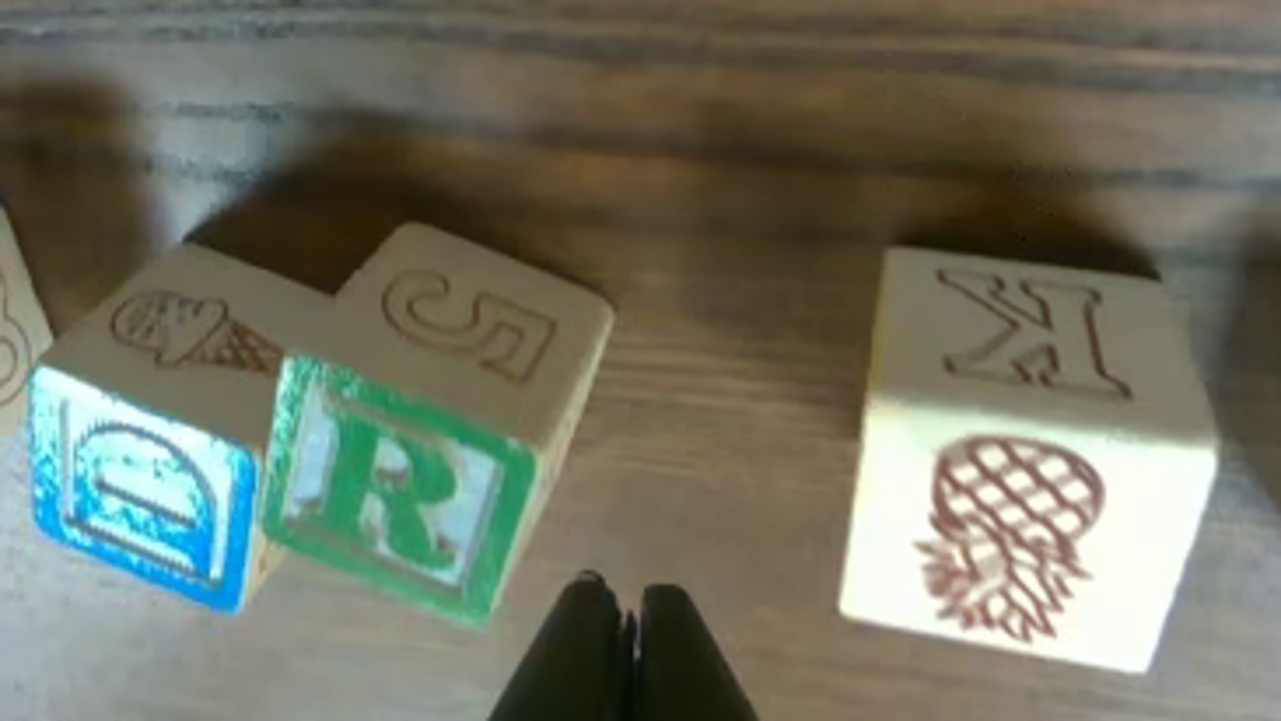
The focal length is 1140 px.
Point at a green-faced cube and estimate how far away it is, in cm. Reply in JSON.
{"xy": [425, 421], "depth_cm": 11.8}
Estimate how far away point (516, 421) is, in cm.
11.8
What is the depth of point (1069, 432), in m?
0.10
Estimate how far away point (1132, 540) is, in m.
0.10
